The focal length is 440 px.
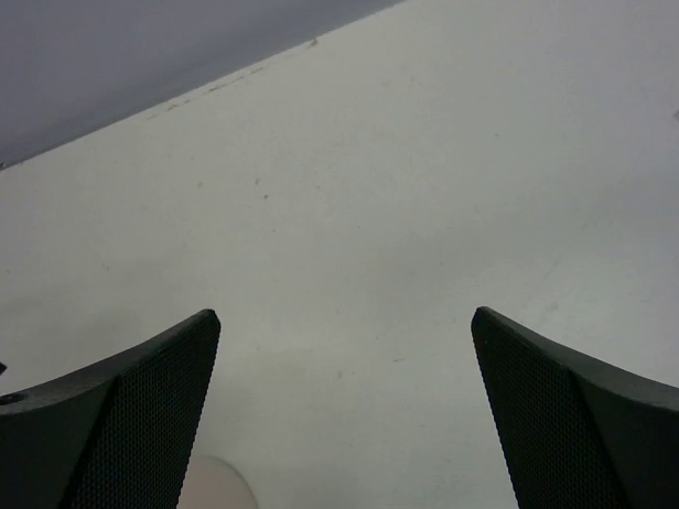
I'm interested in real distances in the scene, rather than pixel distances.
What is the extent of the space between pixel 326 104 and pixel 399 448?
1.302 feet

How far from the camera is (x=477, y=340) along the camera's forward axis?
5.62 inches

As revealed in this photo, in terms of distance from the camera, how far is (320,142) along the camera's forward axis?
1.716 ft

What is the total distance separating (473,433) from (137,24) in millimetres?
621

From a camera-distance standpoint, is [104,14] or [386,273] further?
[104,14]

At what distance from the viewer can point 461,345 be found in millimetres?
401

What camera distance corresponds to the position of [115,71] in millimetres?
632

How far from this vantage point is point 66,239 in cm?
65.7

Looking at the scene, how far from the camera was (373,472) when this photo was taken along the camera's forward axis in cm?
40.2

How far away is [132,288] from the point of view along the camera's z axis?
0.579m

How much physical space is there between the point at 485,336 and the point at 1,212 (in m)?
0.872

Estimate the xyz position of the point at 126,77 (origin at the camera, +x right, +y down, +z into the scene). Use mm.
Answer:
(-316, -262, 646)

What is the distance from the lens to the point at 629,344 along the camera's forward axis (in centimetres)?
35.0

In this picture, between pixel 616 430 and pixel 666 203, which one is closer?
pixel 616 430

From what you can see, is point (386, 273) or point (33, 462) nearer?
point (33, 462)

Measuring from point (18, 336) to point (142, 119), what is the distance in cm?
37.1

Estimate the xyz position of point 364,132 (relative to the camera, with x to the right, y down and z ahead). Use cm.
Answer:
(2.9, -14.1, 50.2)

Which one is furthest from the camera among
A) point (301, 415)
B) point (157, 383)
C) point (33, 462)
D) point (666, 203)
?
point (301, 415)

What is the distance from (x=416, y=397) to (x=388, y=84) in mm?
349

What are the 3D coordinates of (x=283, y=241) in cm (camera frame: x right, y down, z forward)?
(-6.4, -1.5, 50.6)

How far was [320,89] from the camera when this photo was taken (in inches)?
21.43

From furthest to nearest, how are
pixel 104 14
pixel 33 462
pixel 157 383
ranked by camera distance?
pixel 104 14
pixel 157 383
pixel 33 462
